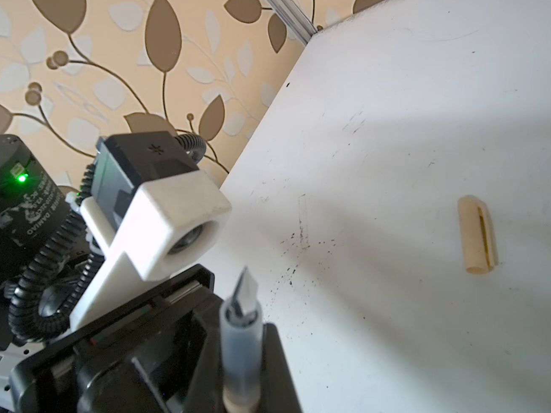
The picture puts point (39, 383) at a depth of 10 cm.
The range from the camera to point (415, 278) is 26 cm.
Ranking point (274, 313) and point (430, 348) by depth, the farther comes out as point (274, 313).
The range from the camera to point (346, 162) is 39 cm.
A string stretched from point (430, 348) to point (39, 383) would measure 24 cm.
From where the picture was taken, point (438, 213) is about 27 cm away.
